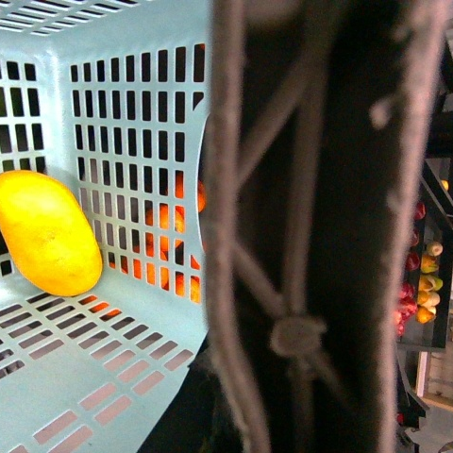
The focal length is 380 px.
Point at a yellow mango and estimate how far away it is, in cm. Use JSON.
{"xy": [46, 230], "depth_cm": 27.3}
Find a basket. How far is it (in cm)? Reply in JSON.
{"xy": [79, 92], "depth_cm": 28.4}
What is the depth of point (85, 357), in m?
0.25
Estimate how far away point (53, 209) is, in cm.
27.6
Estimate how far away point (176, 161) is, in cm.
25.6
